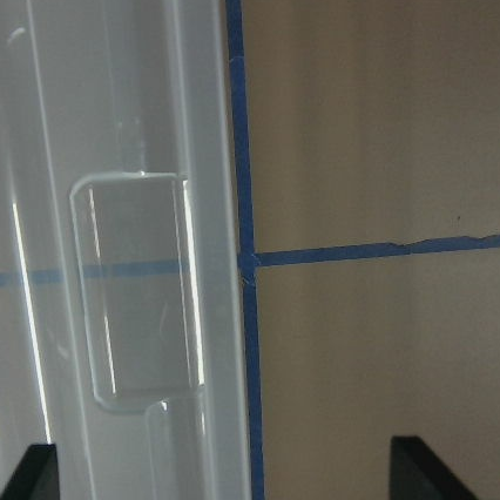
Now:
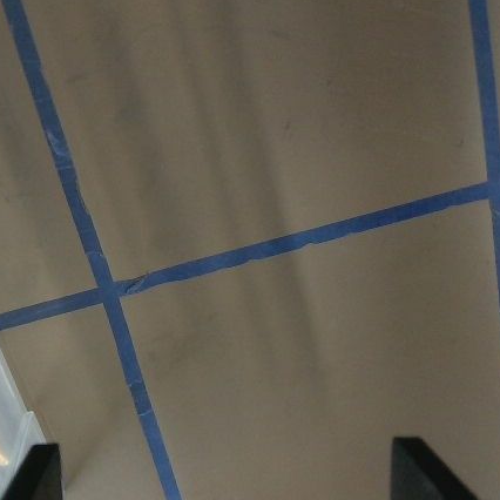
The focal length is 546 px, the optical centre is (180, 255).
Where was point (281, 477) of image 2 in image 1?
hidden
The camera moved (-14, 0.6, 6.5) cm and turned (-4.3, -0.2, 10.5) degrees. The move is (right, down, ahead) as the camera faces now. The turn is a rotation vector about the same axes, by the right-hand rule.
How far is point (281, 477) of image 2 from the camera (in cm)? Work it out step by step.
Match in image 1: hidden, so can't triangulate
Depth ~ 36.7 cm
